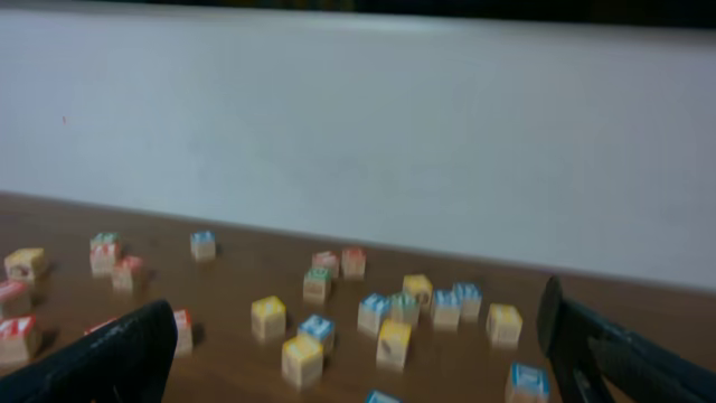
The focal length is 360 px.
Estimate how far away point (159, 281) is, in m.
0.490
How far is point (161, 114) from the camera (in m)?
0.650
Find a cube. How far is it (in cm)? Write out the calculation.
Position in the image: (528, 384)
Edge pixels: (507, 382), (547, 382)
Apparent size = 547 − 507 = 40 px
True size ≈ 3.5 cm
Depth = focal length × true size ÷ apparent size = 360 × 3.5 ÷ 40 = 31.5 cm
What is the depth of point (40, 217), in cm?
65.1
